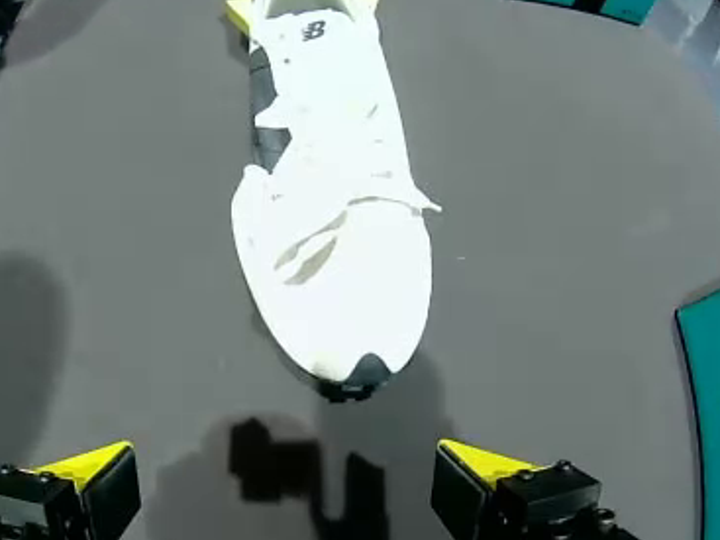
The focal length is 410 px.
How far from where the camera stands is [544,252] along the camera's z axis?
283 millimetres

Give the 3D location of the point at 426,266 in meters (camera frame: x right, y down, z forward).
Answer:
(0.034, -0.002, 0.209)

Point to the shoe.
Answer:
(336, 183)

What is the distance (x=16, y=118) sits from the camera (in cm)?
28.3

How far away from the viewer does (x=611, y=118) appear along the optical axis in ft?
1.163

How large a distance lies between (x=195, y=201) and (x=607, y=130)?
0.382m

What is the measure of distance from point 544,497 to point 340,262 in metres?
0.145

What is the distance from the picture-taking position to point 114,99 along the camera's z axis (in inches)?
11.68

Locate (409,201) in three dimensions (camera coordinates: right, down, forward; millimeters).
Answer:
(25, -35, 207)

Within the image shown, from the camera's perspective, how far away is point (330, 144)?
0.201m

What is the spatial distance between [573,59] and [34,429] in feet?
1.976

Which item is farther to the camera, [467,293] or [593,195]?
[593,195]

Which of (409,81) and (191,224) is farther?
(409,81)

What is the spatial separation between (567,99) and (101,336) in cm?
44.9

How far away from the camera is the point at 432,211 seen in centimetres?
28.4

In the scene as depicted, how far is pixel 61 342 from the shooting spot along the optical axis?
0.718 feet

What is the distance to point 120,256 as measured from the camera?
0.807ft

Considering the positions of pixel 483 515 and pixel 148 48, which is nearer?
pixel 483 515
